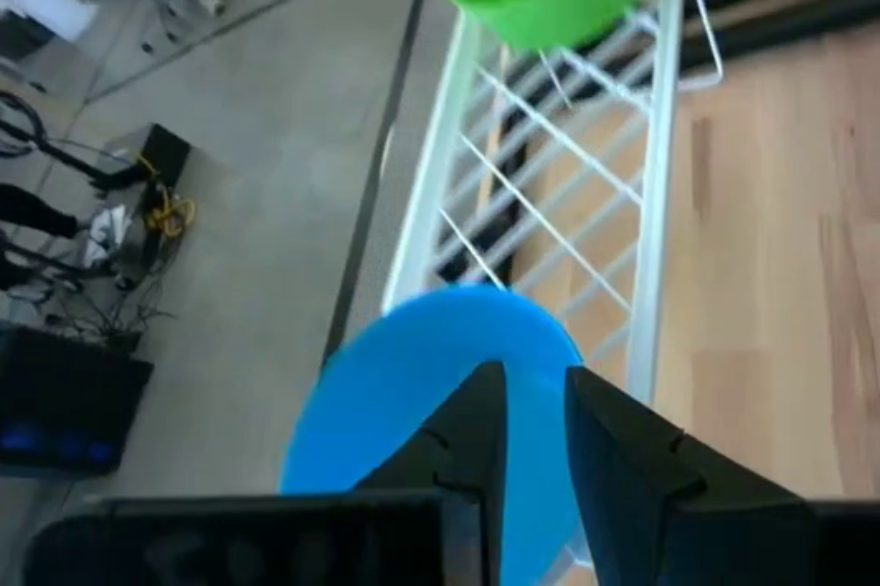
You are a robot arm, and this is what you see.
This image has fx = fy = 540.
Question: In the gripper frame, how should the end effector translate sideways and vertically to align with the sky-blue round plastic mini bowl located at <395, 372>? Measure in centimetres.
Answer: Move 4.7 centimetres to the left and 4.5 centimetres down.

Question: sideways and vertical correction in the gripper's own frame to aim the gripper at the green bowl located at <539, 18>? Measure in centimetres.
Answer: Aligning the claw with the green bowl located at <539, 18> in the gripper frame takes 1.3 centimetres to the right and 9.2 centimetres up.

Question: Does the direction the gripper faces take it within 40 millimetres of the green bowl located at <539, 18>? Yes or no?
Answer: No.

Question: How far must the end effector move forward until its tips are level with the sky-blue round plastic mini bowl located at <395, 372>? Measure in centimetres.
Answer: 8.9 centimetres forward.

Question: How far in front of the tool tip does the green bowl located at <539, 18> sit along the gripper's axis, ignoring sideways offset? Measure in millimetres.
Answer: Estimated 189 millimetres.

